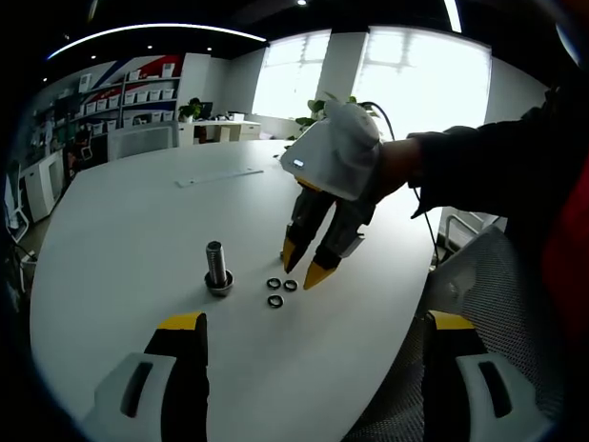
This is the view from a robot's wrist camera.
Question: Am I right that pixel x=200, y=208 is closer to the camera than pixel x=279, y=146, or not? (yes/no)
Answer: yes

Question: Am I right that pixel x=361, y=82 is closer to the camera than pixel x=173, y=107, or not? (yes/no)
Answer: yes

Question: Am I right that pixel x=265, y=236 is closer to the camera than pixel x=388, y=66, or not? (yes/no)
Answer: yes

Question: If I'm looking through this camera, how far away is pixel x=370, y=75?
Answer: It's 2.25 meters away.

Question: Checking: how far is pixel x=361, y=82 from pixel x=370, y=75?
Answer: Straight line: 0.18 meters.

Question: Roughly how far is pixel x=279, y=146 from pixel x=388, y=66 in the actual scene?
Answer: approx 2.39 meters

